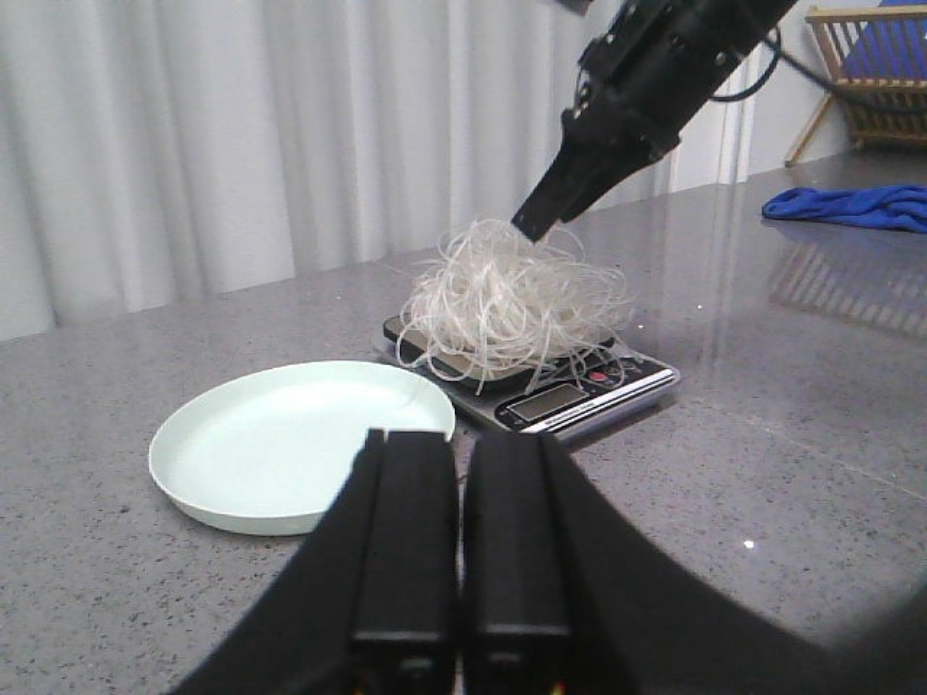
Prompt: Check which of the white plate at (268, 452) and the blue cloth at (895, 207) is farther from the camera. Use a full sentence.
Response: Of the white plate at (268, 452) and the blue cloth at (895, 207), the one with the larger depth is the blue cloth.

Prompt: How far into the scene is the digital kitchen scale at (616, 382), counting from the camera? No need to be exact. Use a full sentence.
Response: Along the camera's viewing axis, the digital kitchen scale at (616, 382) is 487 mm out.

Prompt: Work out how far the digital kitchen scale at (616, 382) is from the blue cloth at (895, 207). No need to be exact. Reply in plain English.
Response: Straight-line distance, the digital kitchen scale at (616, 382) to the blue cloth at (895, 207): 672 mm.

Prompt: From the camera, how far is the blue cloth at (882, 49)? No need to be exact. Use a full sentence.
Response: The distance between the lens and the blue cloth at (882, 49) is 1303 mm.

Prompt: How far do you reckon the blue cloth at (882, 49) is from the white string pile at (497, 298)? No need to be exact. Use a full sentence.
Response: The distance from the blue cloth at (882, 49) to the white string pile at (497, 298) is 1214 mm.

